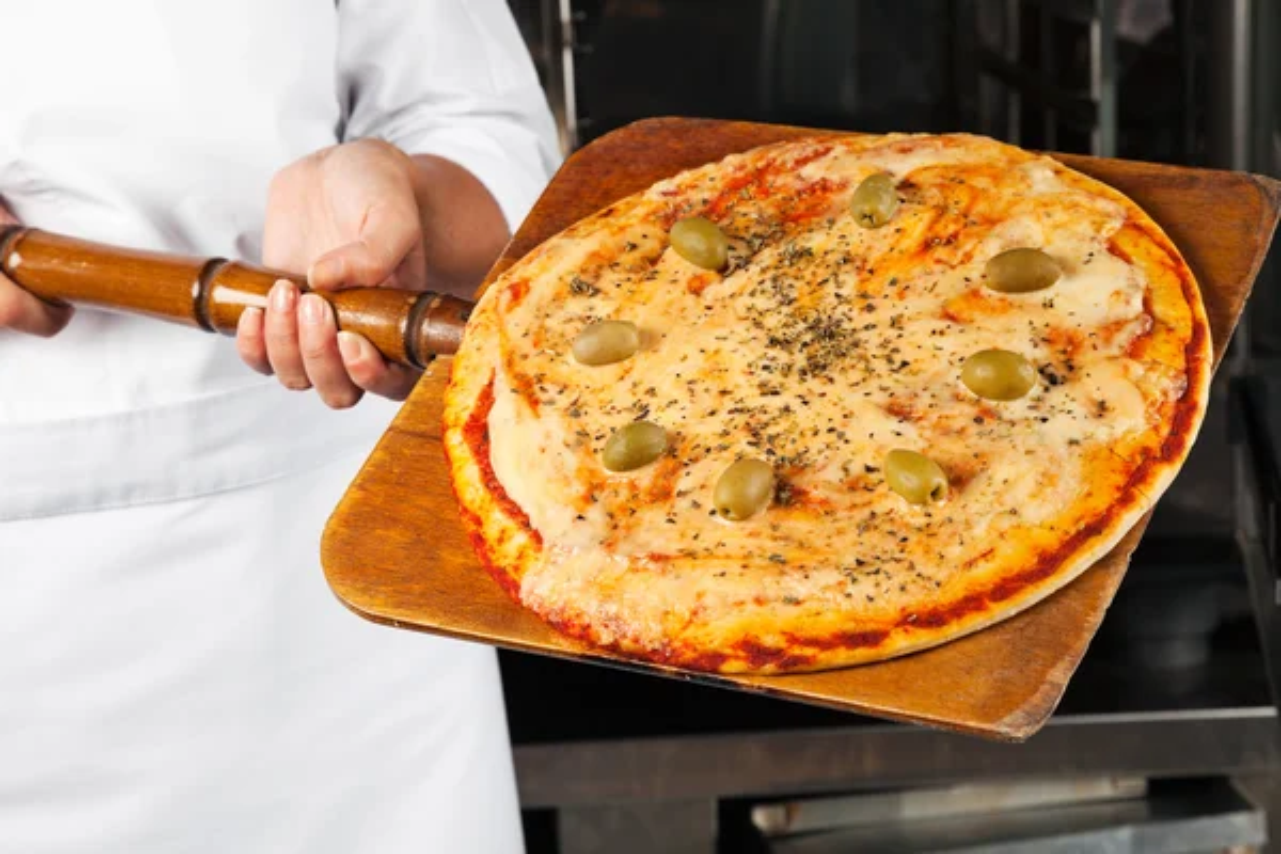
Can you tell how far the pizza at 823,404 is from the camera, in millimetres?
Maybe 1028mm.
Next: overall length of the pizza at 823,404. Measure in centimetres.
Looks like 31.5cm.
